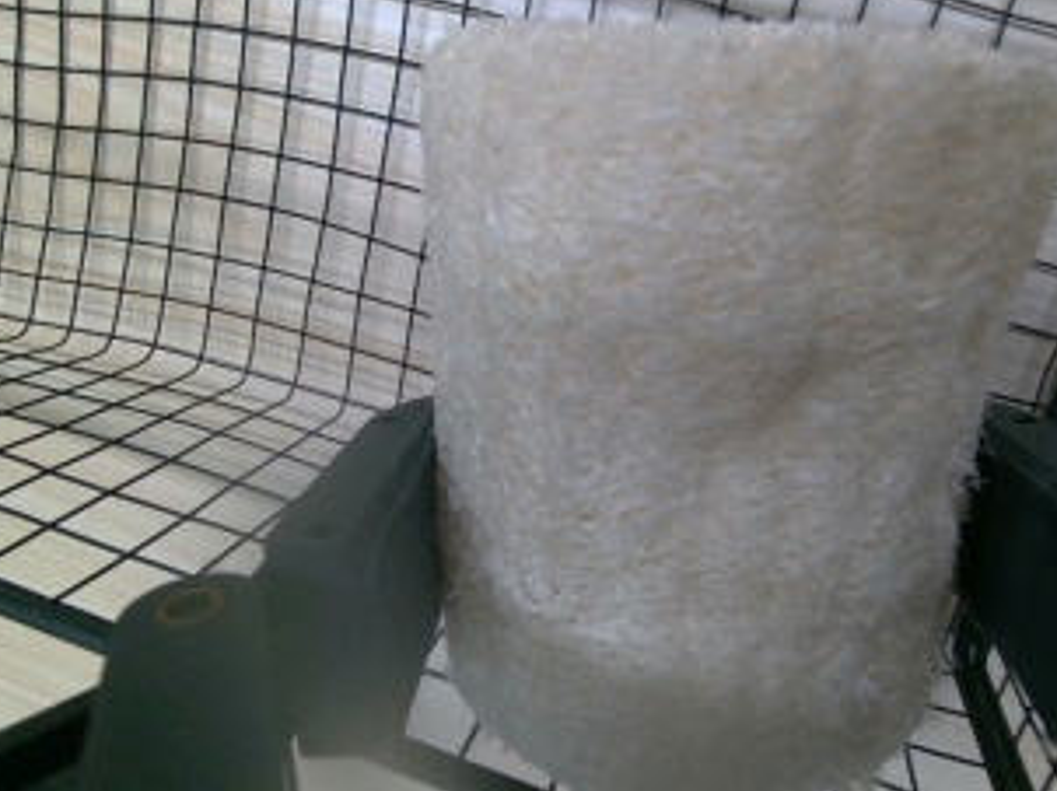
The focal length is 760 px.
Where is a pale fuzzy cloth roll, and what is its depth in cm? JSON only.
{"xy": [740, 201], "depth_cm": 5.7}
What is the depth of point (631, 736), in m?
0.08
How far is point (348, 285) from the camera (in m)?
0.18
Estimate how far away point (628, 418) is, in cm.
6.6
